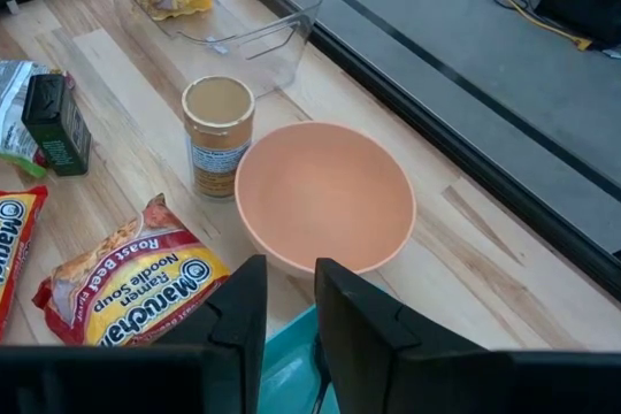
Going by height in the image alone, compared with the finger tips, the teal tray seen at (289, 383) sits lower.
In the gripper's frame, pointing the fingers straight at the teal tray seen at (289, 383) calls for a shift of 0.014 m to the right and 0.174 m down.
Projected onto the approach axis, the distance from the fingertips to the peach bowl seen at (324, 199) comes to 0.253 m.
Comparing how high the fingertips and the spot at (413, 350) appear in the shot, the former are higher.
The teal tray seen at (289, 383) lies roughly 0.217 m from the fingertips.
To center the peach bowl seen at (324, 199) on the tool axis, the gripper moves 0.055 m to the right and 0.066 m down.
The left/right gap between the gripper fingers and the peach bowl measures 0.055 m to the right.
